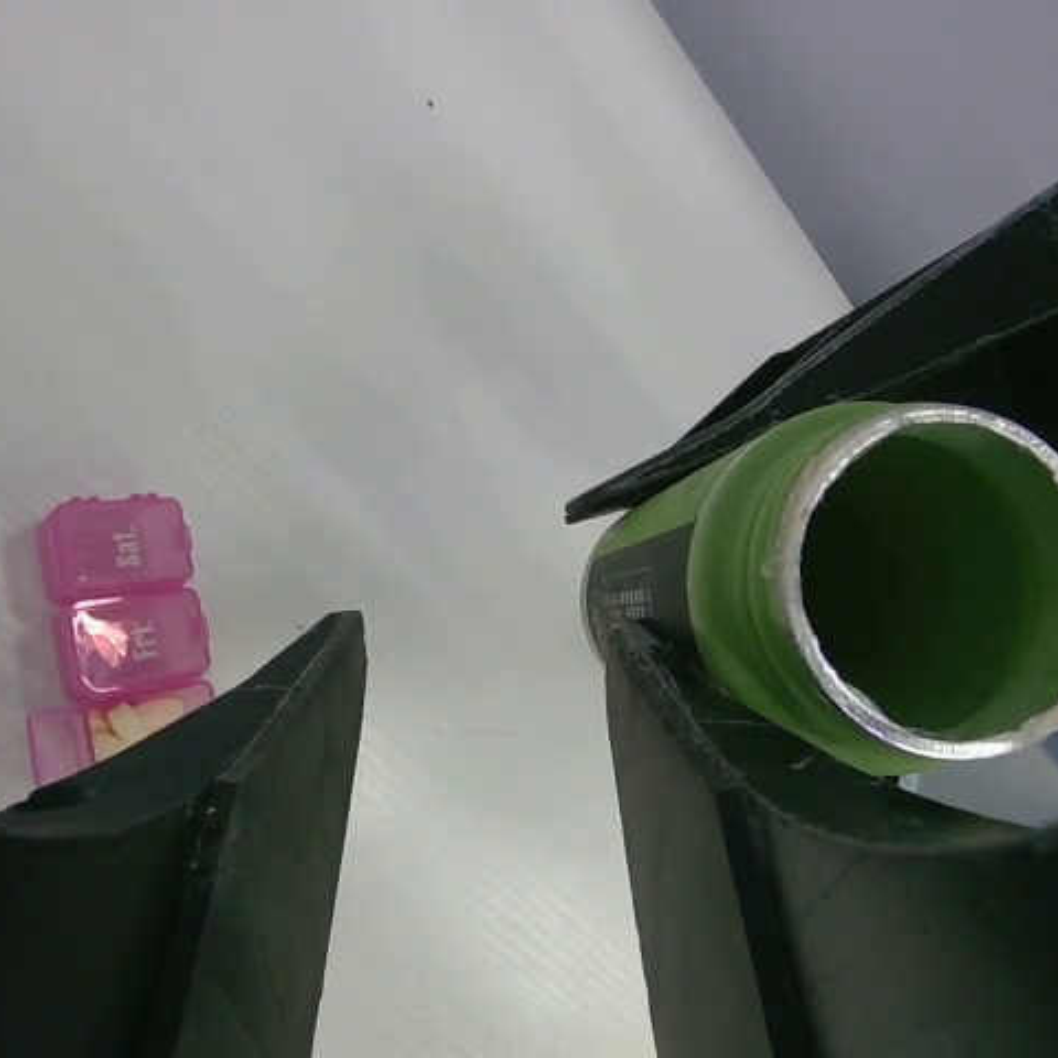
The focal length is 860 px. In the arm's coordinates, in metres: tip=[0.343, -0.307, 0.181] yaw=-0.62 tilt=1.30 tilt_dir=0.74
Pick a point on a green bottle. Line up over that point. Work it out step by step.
Green bottle: pixel (889, 574)
Where the gripper would land: (481, 641)
Offset right in the image ~ 0.044 m
Offset up in the image ~ 0.008 m
Image right, in the arm's axes = (cos(yaw), sin(yaw)) = (cos(-0.62), sin(-0.62)) = (0.814, -0.581)
Image up, in the arm's axes = (-sin(yaw), cos(yaw)) = (0.581, 0.814)
Move = offset right * image right + offset up * image up = 0.044 * (0.814, -0.581) + 0.008 * (0.581, 0.814) = (0.040, -0.019) m
Target = tip + move = (0.343, -0.307) + (0.040, -0.019) = (0.383, -0.326) m
Distance to move = sqrt(0.040**2 + (-0.019)**2) = 0.044 m
Lined up already (within 0.02 m)? 0.044 >= 0.02, so no
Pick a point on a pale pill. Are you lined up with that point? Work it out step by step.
Pale pill: pixel (124, 721)
Where the gripper would land: (481, 641)
Offset right in the image ~ -0.020 m
Offset up in the image ~ 0.000 m
Image right, in the arm's axes = (cos(yaw), sin(yaw)) = (cos(-0.62), sin(-0.62)) = (0.814, -0.581)
Image up, in the arm's axes = (-sin(yaw), cos(yaw)) = (0.581, 0.814)
Move = offset right * image right + offset up * image up = -0.020 * (0.814, -0.581) + 0.000 * (0.581, 0.814) = (-0.016, 0.012) m
Target = tip + move = (0.343, -0.307) + (-0.016, 0.012) = (0.327, -0.295) m
Distance to move = sqrt((-0.016)**2 + 0.012**2) = 0.02000 m
Lined up (within 0.02 m)? 0.02000 >= 0.02, so no
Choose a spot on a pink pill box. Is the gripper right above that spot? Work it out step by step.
Pink pill box: pixel (100, 545)
Where the gripper would land: (481, 641)
Offset right in the image ~ -0.036 m
Offset up in the image ~ 0.048 m
Image right, in the arm's axes = (cos(yaw), sin(yaw)) = (cos(-0.62), sin(-0.62)) = (0.814, -0.581)
Image up, in the arm's axes = (-sin(yaw), cos(yaw)) = (0.581, 0.814)
Move = offset right * image right + offset up * image up = -0.036 * (0.814, -0.581) + 0.048 * (0.581, 0.814) = (-0.001, 0.060) m
Target = tip + move = (0.343, -0.307) + (-0.001, 0.060) = (0.342, -0.247) m
Distance to move = sqrt((-0.001)**2 + 0.060**2) = 0.060 m
Lined up (within 0.02 m)? 0.060 >= 0.02, so no
